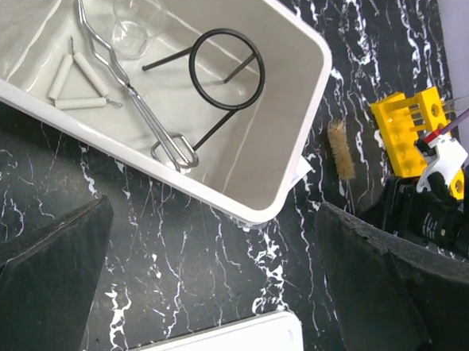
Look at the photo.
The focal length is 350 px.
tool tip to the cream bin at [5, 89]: 18.3 cm
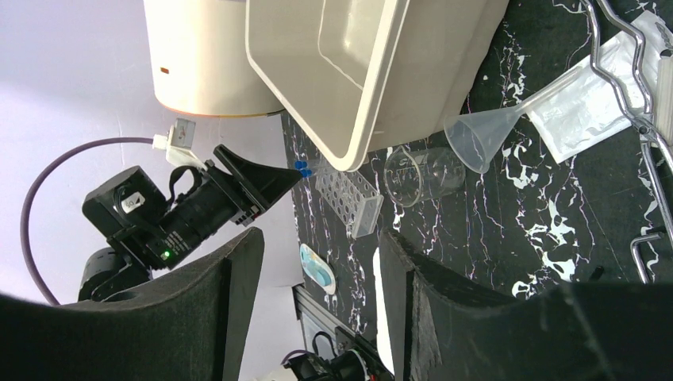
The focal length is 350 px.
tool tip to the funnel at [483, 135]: 20.7 cm
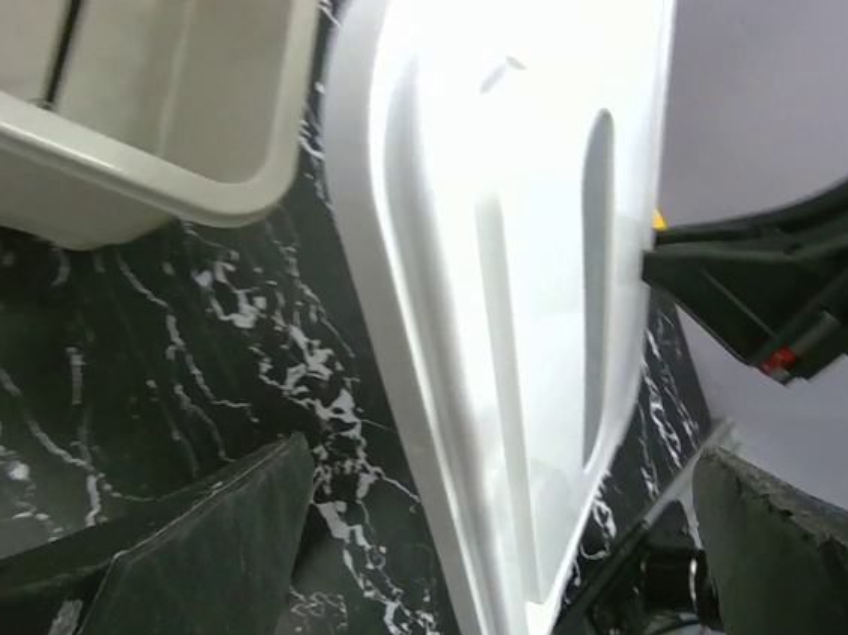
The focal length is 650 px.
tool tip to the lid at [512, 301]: 3.9 cm
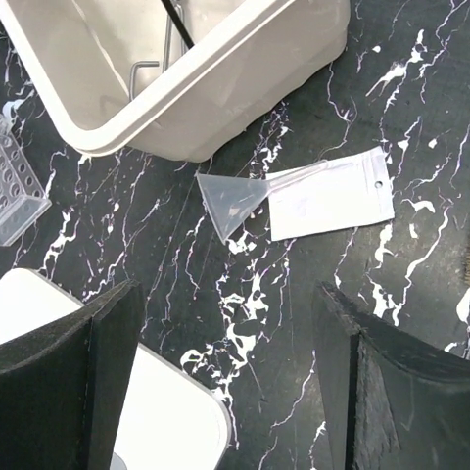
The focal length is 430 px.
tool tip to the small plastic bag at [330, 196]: 21.0 cm
